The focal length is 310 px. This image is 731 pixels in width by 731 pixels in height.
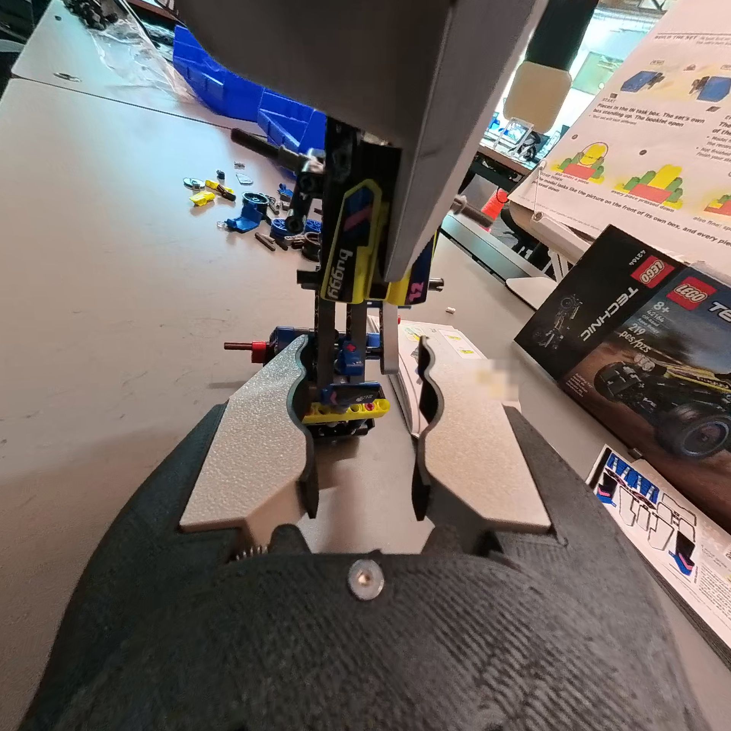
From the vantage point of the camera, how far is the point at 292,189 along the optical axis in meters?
0.49

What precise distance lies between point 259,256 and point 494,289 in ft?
1.11

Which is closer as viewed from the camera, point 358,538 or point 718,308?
point 358,538

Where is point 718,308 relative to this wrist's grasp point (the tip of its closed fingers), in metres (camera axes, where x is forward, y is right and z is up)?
(0.074, 0.260, 0.027)

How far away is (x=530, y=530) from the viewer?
61 mm

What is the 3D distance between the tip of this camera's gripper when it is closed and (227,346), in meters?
0.09

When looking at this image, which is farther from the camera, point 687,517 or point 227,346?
point 687,517

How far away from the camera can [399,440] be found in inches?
8.41

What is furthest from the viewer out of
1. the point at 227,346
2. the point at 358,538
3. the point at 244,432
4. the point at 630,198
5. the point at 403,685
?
the point at 630,198

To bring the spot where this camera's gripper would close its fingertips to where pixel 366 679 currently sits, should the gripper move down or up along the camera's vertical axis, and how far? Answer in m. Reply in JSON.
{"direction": "down", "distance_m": 0.055}

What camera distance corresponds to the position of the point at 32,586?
0.11 metres

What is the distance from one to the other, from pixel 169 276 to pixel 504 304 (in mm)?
404

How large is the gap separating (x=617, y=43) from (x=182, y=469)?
745.7cm

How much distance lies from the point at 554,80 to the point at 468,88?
2.12m

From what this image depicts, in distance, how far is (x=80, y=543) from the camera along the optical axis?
0.13 metres

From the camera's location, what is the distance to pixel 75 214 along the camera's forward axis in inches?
10.73

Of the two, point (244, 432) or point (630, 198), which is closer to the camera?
point (244, 432)

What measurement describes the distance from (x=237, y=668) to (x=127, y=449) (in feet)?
0.51

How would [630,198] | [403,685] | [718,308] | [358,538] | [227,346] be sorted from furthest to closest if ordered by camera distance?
[630,198], [718,308], [227,346], [358,538], [403,685]

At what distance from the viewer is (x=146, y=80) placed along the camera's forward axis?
2.034 ft

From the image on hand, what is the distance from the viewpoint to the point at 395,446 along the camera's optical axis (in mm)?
210

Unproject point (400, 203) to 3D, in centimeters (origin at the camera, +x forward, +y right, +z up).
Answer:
(7.5, 0.9, 4.0)

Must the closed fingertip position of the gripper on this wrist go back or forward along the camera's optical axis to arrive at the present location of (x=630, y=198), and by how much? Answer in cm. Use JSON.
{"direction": "forward", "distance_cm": 19.8}

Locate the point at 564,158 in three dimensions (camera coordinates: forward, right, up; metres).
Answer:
(0.405, 0.262, 0.273)

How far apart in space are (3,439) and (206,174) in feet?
1.34

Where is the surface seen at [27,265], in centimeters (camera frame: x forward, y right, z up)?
(21.7, -23.9, 7.1)

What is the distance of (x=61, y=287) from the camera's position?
21.3 centimetres
